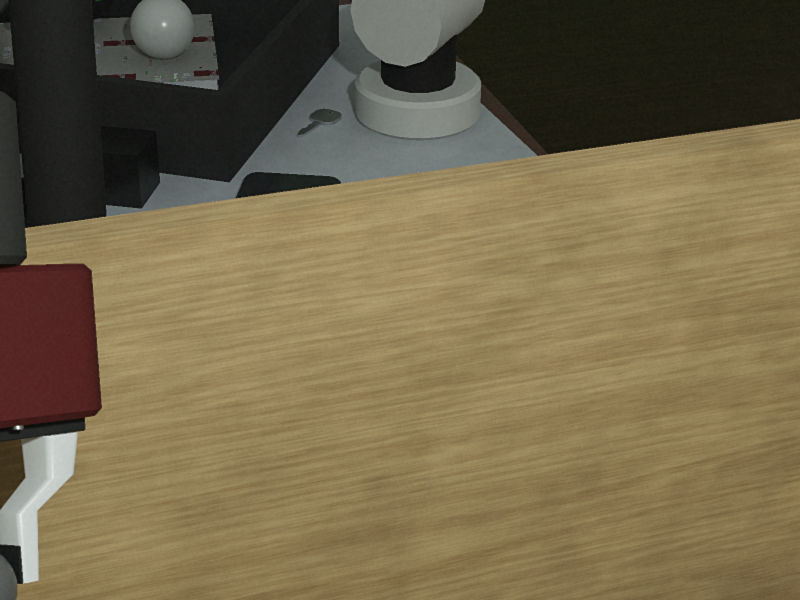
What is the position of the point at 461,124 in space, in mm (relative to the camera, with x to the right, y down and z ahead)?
(52, -149, 1277)

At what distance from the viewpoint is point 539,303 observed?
793mm

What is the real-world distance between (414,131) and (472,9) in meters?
0.114

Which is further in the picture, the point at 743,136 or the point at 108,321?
the point at 743,136

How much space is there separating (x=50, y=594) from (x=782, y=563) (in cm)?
46.6

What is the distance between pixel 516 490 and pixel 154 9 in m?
0.641

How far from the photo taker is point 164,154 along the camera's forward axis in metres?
1.206

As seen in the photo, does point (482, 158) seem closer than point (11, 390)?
No

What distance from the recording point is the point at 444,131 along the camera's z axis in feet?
4.165

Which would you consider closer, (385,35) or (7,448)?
(7,448)

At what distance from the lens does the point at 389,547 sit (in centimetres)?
84.8

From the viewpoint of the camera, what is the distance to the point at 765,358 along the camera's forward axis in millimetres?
867

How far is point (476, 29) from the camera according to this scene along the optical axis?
354.8 centimetres

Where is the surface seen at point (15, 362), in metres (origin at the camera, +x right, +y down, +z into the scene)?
(-0.149, 0.024, 0.580)

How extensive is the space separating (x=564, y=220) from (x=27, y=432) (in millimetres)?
305

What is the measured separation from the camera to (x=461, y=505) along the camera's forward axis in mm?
849

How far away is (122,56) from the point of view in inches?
52.99
